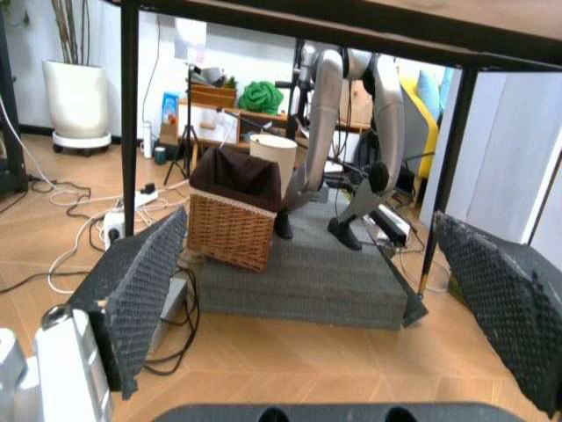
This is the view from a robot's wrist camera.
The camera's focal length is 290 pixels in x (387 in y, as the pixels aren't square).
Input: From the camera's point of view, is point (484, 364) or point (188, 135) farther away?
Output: Point (188, 135), I'd say.
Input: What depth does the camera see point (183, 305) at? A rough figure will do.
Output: Point (183, 305) sits about 103 centimeters away.
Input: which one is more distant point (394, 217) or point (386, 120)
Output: Point (394, 217).
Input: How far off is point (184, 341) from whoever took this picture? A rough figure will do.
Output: Approximately 90 centimeters.
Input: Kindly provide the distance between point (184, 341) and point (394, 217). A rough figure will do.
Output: Somewhere around 135 centimeters.
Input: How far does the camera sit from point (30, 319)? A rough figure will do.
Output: The camera is 89 centimeters from point (30, 319).
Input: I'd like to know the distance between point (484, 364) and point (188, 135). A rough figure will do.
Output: Estimated: 188 centimeters.
